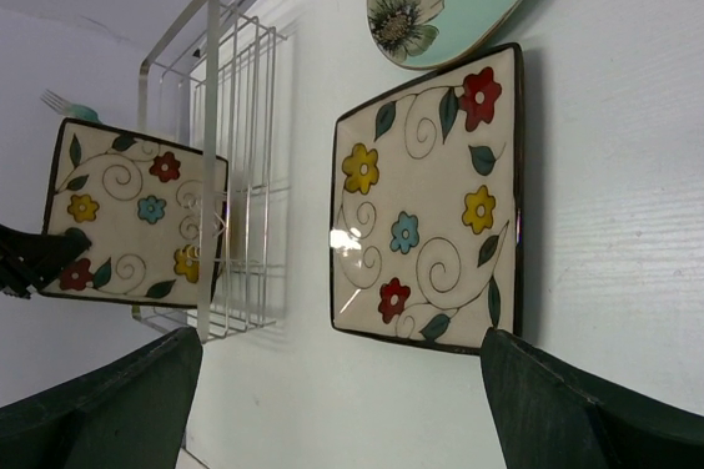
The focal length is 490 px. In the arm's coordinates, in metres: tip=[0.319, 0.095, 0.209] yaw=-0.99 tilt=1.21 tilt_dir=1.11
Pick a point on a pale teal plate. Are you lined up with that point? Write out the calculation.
Pale teal plate: pixel (432, 16)
Going straight down, the gripper lands at: (643, 322)
Offset right in the image: about -0.139 m
Offset up in the image: about 0.244 m
Image right, in the arm's axes = (cos(yaw), sin(yaw)) = (cos(-0.99), sin(-0.99)) = (0.549, -0.836)
Image up, in the arm's axes = (-sin(yaw), cos(yaw)) = (0.836, 0.549)
Move = offset right * image right + offset up * image up = -0.139 * (0.549, -0.836) + 0.244 * (0.836, 0.549) = (0.128, 0.250) m
New position = tip + move = (0.319, 0.095) + (0.128, 0.250) = (0.447, 0.345) m
Length of the move = sqrt(0.128^2 + 0.250^2) = 0.281 m
Lined up (within 0.02 m)? 0.281 >= 0.02, so no
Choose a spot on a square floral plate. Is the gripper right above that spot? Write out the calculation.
Square floral plate: pixel (426, 191)
Going straight down, the gripper lands at: (643, 322)
Offset right in the image: about -0.147 m
Offset up in the image: about 0.102 m
Image right, in the arm's axes = (cos(yaw), sin(yaw)) = (cos(-0.99), sin(-0.99)) = (0.549, -0.836)
Image up, in the arm's axes = (-sin(yaw), cos(yaw)) = (0.836, 0.549)
Move = offset right * image right + offset up * image up = -0.147 * (0.549, -0.836) + 0.102 * (0.836, 0.549) = (0.005, 0.179) m
New position = tip + move = (0.319, 0.095) + (0.005, 0.179) = (0.324, 0.274) m
Length of the move = sqrt(0.005^2 + 0.179^2) = 0.179 m
Lined up (within 0.02 m)? 0.179 >= 0.02, so no
